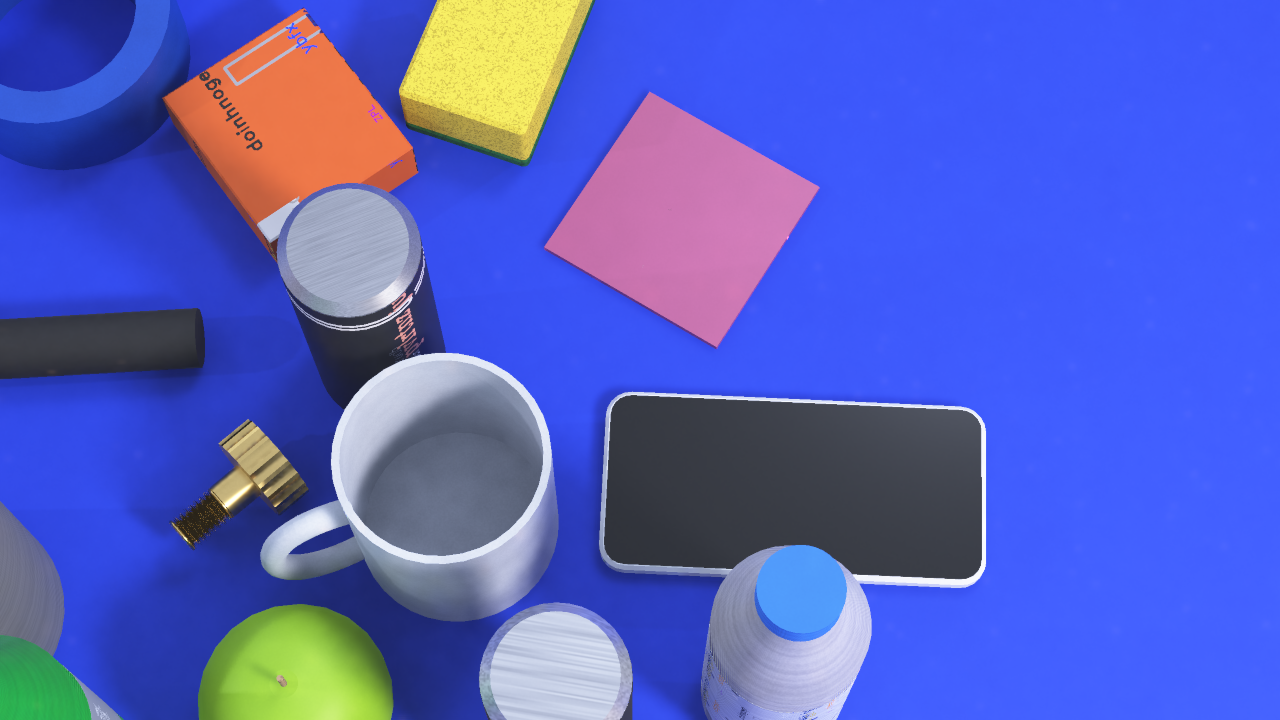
Along the camera's viewing axis, the bottle at [784, 638] is 78.1 centimeters out.
A straight line from the tile at [682, 219] to the can at [358, 284] would be 19.5 centimeters long.
The distance from the camera to the box at [287, 125] is 98.8 centimeters.
